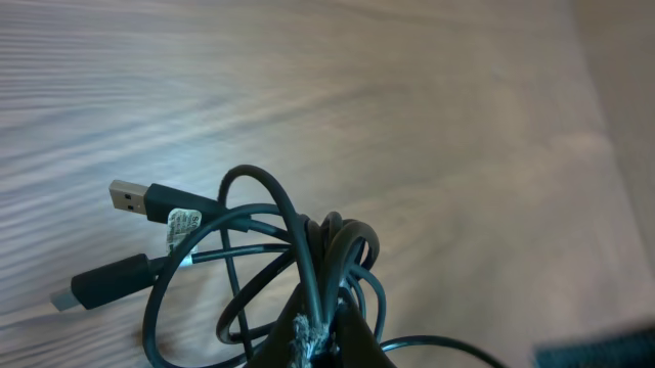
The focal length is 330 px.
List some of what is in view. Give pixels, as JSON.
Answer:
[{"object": "plug", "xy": [131, 194]}, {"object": "cables", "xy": [256, 240]}]

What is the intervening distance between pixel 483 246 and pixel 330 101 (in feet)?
0.87

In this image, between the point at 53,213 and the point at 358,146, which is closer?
the point at 53,213

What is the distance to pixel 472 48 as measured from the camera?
479 mm

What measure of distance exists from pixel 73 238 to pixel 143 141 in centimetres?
7.9

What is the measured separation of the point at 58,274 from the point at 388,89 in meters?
0.34

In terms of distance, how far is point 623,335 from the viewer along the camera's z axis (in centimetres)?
20.3

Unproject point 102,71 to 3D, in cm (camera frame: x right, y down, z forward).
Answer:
(-16.2, -8.2, 23.6)

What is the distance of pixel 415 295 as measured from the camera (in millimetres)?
347

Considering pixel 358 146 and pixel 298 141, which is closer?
pixel 298 141

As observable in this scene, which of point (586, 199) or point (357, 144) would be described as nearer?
point (357, 144)

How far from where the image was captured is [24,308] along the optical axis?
19.5cm

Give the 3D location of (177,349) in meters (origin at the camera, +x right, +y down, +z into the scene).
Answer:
(-0.105, 0.115, 0.231)

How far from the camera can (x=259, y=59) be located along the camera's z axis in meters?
0.30

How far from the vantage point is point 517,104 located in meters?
0.52

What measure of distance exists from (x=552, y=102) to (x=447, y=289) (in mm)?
419

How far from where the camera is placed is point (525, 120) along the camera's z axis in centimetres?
52.0

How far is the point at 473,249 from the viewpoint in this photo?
405 mm
